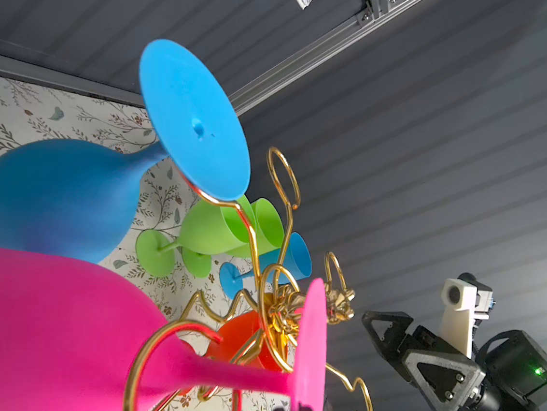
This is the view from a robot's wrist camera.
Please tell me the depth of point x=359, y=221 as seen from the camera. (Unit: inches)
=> 30.5 inches.
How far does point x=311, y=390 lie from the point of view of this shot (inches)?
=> 3.9 inches.
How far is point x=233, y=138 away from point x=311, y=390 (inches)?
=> 5.3 inches.
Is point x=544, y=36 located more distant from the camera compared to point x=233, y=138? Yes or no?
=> Yes.
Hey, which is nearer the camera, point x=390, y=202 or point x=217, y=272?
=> Point x=217, y=272.
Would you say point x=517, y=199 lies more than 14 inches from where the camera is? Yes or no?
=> Yes.
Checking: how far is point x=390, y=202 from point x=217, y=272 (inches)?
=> 16.4 inches.
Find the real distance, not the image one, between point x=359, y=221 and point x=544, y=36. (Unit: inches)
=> 18.9 inches.
